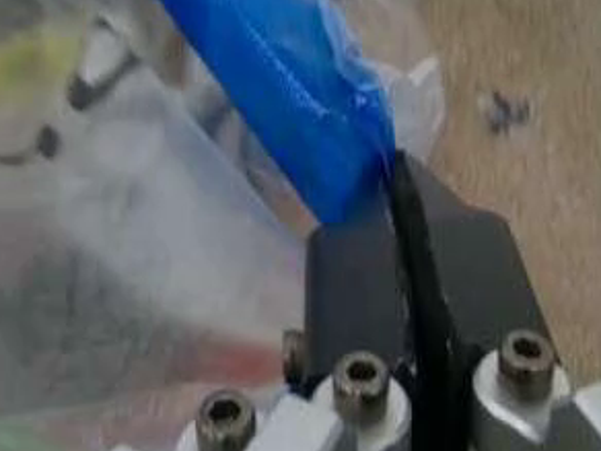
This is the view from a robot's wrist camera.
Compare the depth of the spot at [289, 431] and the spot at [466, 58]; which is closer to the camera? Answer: In the comparison between the spot at [289, 431] and the spot at [466, 58], the closer to the camera is the spot at [289, 431].
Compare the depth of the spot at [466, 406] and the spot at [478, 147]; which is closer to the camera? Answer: In the comparison between the spot at [466, 406] and the spot at [478, 147], the closer to the camera is the spot at [466, 406].
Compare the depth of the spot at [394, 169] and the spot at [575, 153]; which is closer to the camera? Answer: In the comparison between the spot at [394, 169] and the spot at [575, 153], the closer to the camera is the spot at [394, 169].
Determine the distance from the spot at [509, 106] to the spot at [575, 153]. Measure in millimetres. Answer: The distance of the spot at [509, 106] from the spot at [575, 153] is about 57 mm.
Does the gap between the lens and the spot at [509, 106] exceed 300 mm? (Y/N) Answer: Y
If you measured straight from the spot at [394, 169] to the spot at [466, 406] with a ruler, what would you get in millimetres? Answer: The spot at [466, 406] lies at a distance from the spot at [394, 169] of about 47 mm.
